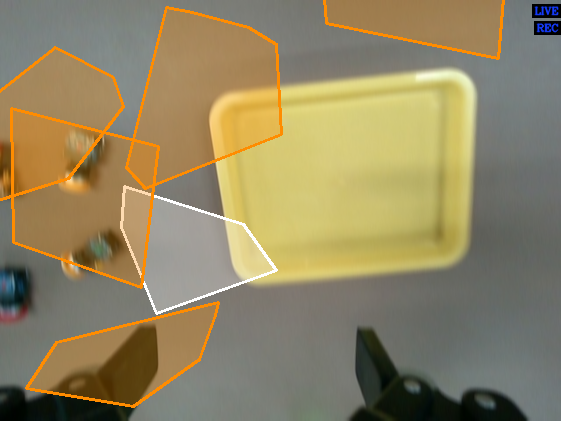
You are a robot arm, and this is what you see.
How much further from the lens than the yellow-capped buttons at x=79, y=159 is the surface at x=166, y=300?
8.9 cm
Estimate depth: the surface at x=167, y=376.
57.7 cm
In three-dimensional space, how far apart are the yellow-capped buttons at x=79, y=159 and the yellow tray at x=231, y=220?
21.5 cm
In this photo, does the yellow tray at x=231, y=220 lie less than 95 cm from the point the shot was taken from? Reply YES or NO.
YES
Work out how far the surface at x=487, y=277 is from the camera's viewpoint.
51.5 cm
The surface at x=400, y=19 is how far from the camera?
41.8 cm
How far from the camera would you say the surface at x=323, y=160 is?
46.9 cm
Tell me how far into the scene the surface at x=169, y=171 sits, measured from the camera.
47.7 cm
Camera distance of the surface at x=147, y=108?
45.3 cm
